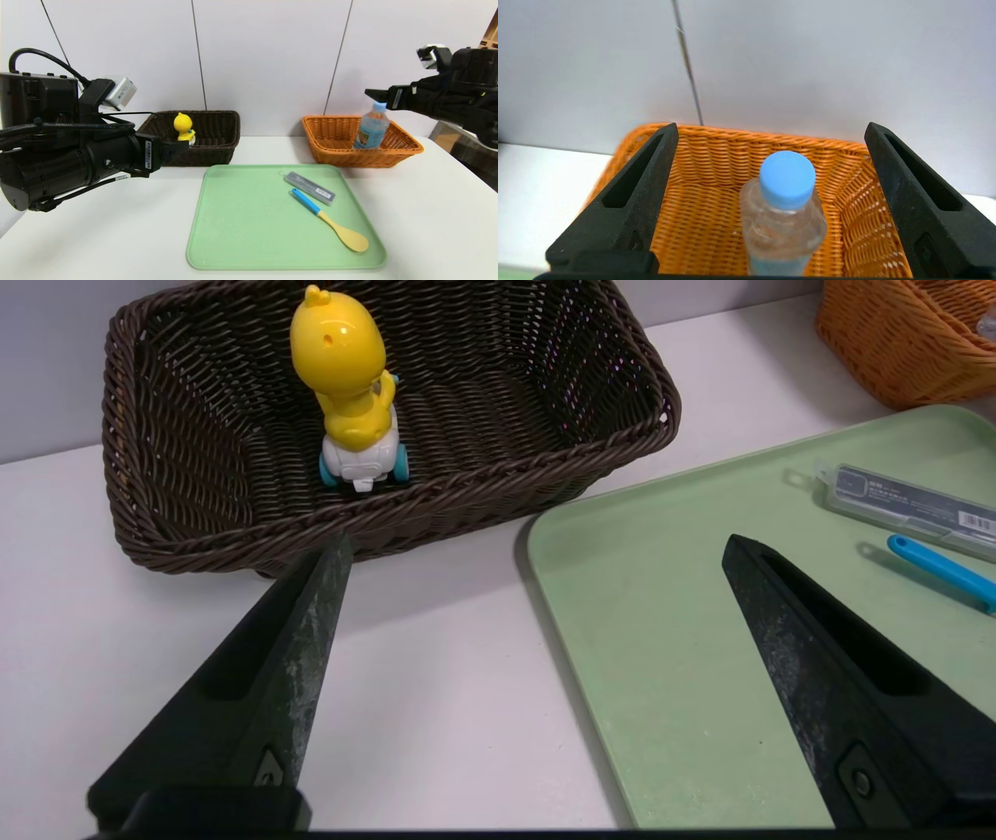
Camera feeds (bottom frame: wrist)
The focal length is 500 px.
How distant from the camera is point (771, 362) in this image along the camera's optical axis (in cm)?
43.5

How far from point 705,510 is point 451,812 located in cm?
26.0

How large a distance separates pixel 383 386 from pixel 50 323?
0.211m

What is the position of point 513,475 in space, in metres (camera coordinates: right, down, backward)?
(0.008, -0.044, -0.255)

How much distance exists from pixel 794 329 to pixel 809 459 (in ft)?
0.525

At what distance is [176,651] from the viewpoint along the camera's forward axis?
311mm

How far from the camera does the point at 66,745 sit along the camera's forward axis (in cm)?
28.5

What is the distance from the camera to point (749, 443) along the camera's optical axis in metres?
0.392

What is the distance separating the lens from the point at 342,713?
0.964 ft

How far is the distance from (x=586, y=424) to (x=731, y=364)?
17.9 cm

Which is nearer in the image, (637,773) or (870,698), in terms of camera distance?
(870,698)

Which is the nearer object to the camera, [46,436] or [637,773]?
[637,773]

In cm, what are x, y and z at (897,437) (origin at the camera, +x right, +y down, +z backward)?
(31.4, -9.8, -39.0)

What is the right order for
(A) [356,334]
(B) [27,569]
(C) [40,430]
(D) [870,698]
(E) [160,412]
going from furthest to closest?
(C) [40,430]
(B) [27,569]
(E) [160,412]
(A) [356,334]
(D) [870,698]

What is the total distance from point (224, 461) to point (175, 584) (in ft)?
0.293

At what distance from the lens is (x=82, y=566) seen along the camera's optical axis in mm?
338

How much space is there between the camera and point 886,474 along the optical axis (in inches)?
14.69

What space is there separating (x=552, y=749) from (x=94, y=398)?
403 mm

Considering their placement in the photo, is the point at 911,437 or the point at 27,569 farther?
the point at 911,437

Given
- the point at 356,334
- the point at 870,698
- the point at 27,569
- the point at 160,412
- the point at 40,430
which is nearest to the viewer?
the point at 870,698

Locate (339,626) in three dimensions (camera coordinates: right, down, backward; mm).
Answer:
(-100, 41, -319)

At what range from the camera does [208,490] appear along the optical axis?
1.004 ft

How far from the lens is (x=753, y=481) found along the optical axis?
1.214 ft
